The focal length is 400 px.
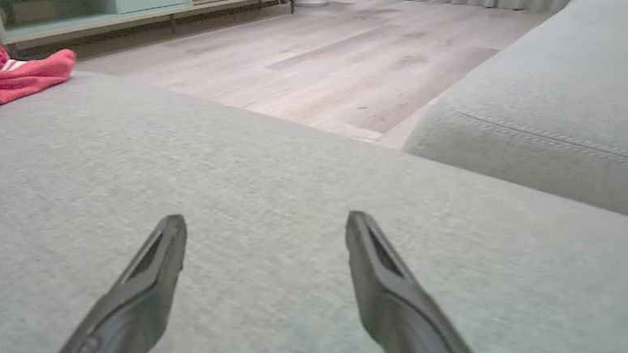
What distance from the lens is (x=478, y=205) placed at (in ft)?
0.646

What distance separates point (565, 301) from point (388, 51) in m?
1.979

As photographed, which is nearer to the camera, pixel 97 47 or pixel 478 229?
pixel 478 229

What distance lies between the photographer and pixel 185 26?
2.510 meters

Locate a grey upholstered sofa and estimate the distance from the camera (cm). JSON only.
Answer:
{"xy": [614, 80], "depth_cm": 43.0}

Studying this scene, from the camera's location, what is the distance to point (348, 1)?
3.393m

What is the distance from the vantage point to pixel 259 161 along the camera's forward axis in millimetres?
222

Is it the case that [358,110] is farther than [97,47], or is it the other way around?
[97,47]

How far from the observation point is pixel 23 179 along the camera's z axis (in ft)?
0.620

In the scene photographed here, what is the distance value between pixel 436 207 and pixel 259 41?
6.959ft

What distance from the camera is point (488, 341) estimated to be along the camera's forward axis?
0.395ft

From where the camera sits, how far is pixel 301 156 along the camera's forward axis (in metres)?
0.236

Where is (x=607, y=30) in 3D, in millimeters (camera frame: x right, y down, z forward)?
(423, -212, 631)

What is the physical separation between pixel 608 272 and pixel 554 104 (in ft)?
0.968

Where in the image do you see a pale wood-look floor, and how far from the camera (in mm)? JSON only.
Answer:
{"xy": [356, 66], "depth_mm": 1743}

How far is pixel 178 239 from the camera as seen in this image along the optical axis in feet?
0.312

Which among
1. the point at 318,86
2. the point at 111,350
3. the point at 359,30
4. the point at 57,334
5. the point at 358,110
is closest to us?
the point at 111,350

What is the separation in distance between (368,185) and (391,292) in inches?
5.09

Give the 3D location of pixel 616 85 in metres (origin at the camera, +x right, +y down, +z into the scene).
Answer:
(0.291, -0.087, 0.421)
